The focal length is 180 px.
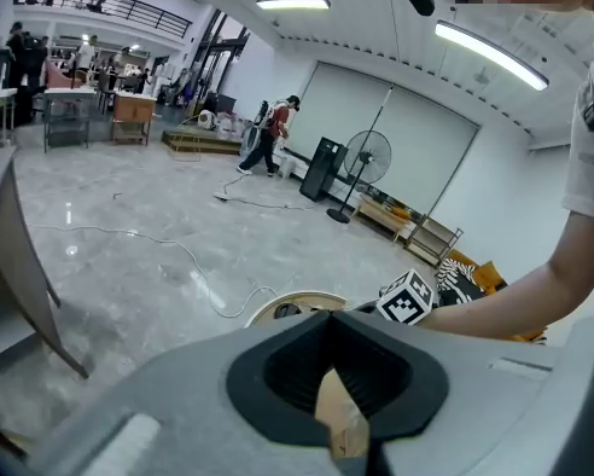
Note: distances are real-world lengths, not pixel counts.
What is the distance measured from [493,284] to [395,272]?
1.327 m

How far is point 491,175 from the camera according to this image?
1.949 m

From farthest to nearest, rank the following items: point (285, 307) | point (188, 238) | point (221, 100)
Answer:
point (221, 100), point (188, 238), point (285, 307)

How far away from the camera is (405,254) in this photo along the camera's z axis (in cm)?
266.3

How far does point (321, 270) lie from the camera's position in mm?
1672

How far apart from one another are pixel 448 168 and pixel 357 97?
2275mm

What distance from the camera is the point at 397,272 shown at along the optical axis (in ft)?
6.929

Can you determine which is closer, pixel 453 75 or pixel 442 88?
pixel 453 75

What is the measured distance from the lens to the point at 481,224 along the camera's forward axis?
2243 millimetres

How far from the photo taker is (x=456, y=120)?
6.837 ft

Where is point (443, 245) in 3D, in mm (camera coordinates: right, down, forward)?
(2670, 196, 2700)

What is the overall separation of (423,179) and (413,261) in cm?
158.9

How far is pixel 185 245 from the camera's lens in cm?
131.7

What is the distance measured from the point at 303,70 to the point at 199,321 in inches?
183.10

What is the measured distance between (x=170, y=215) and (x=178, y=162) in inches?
57.31

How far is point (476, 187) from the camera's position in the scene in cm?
217.8

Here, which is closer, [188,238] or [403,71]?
[188,238]

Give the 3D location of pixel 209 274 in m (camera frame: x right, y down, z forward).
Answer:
(-0.593, 0.251, 1.207)

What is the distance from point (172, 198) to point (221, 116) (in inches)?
121.02

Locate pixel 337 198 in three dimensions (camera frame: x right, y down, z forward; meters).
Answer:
(0.819, -0.808, 3.606)

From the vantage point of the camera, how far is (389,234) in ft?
10.386

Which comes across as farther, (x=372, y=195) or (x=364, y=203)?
(x=372, y=195)

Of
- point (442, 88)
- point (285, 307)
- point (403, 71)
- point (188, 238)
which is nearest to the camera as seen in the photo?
point (285, 307)
